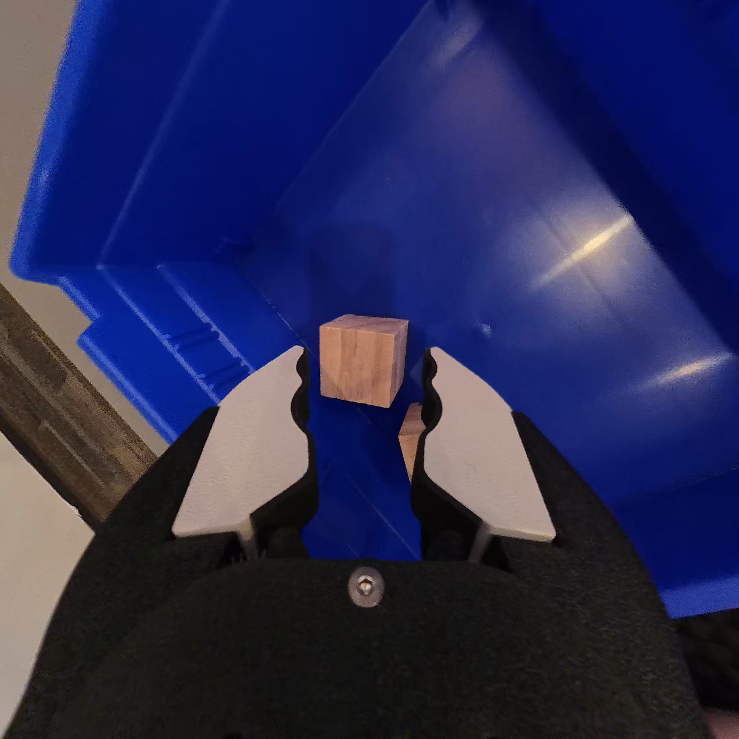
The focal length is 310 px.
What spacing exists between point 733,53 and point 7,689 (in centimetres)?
262.9

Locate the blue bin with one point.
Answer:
[520,200]

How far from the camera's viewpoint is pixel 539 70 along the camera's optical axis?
5.11 inches

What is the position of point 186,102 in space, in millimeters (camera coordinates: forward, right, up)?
(106, -62, 91)

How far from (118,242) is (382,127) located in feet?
0.435

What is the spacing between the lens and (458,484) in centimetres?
7.0

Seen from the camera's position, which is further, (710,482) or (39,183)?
(710,482)

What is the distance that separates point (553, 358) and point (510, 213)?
77mm

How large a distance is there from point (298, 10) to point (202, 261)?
4.71 inches

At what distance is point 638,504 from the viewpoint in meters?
0.173

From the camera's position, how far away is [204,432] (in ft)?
0.271

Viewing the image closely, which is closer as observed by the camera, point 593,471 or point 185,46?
point 185,46

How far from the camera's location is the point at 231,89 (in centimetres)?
11.2

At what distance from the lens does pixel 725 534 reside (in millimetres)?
140

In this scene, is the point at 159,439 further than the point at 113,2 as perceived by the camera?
Yes

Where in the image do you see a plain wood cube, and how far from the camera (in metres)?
(361, 360), 0.153 metres

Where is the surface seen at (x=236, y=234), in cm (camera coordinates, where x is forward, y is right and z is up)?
(18.0, -7.7, 7.9)

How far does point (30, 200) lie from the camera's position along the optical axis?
102mm

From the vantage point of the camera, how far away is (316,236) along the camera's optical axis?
180 millimetres
